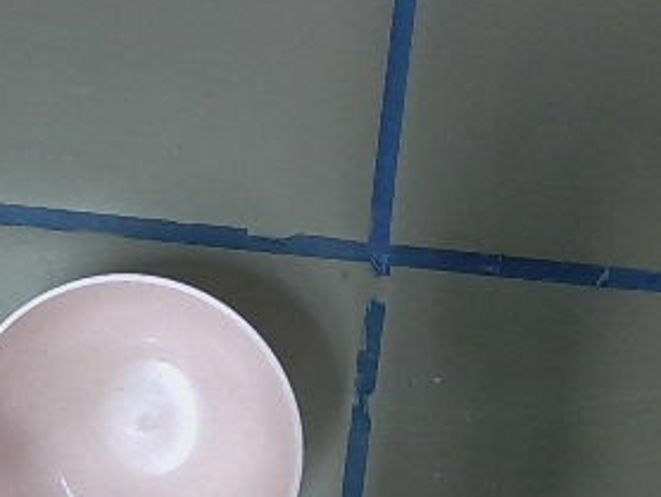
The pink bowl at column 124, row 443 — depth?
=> around 509 millimetres
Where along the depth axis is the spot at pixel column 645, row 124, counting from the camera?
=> around 524 millimetres
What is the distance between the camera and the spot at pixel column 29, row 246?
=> around 515 millimetres
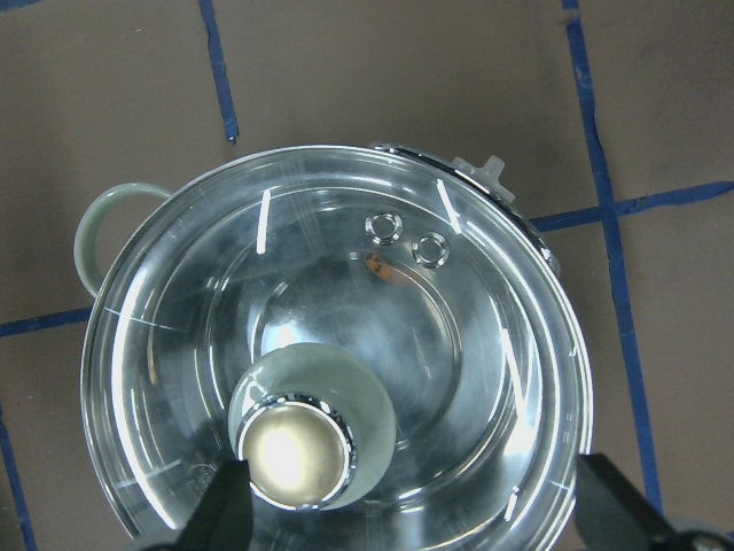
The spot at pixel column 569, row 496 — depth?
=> around 238 millimetres
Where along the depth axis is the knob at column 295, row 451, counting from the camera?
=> around 190 millimetres
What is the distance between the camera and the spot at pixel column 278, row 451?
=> around 191 millimetres
